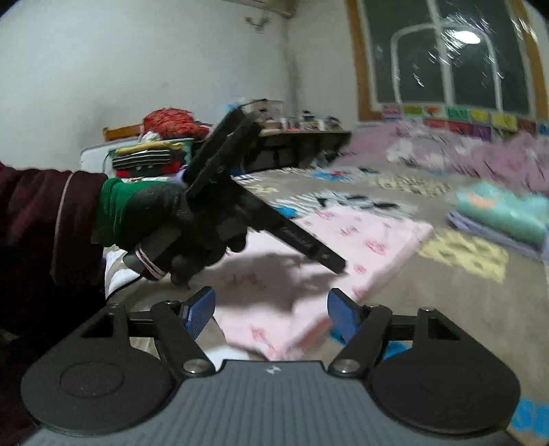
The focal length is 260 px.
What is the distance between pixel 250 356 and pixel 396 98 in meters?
2.005

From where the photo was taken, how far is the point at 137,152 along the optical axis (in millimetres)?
631

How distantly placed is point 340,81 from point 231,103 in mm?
973

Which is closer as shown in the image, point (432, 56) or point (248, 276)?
point (248, 276)

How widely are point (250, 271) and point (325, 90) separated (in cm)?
225.7

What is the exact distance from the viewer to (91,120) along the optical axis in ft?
4.440

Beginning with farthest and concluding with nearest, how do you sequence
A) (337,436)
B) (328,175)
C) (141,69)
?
(141,69) → (328,175) → (337,436)

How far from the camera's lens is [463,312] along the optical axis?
0.209 meters

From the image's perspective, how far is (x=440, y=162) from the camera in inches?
44.83

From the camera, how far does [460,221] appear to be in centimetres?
40.5

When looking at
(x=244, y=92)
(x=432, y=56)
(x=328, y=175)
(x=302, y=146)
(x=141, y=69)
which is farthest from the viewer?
(x=302, y=146)

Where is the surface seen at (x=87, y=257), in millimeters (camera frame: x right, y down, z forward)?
(-197, 28, 223)

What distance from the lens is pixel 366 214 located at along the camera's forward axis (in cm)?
49.6

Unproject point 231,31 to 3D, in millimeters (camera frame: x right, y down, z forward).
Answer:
(-349, -1780, 1745)

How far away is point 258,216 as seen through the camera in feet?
0.704

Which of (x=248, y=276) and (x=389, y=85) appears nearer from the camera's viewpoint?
(x=248, y=276)

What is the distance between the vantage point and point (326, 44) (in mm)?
1849

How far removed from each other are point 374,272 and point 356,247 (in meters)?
0.071

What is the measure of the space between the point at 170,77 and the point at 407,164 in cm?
177.9

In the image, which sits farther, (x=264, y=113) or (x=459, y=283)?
(x=264, y=113)

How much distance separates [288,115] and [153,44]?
1423 millimetres

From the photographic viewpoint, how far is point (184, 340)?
0.067 metres

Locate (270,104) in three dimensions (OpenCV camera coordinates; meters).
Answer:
(-0.007, -1.119, 2.062)
